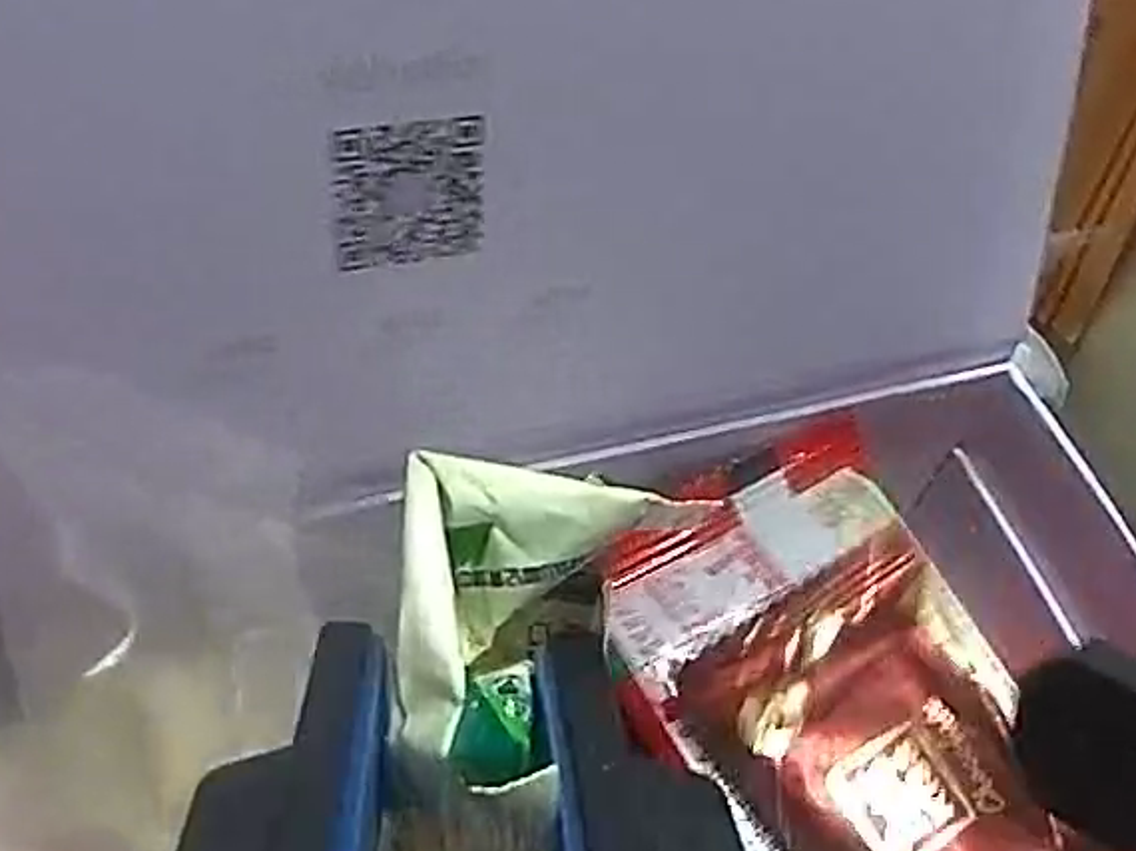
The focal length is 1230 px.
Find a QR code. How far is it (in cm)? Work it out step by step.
Location: (403, 182)
Opposite edges: (333, 200), (484, 187)
Size in the image = sqrt((484 - 333)^2 + (200 - 187)^2) = 152 px
True size: about 1.9 cm
Depth = focal length * true size / size in the image = 1230 * 1.9 / 152 = 15.4 cm
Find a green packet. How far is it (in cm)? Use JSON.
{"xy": [503, 551], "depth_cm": 12.2}
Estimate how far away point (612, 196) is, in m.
0.16
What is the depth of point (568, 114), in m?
0.15
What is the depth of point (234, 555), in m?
0.16
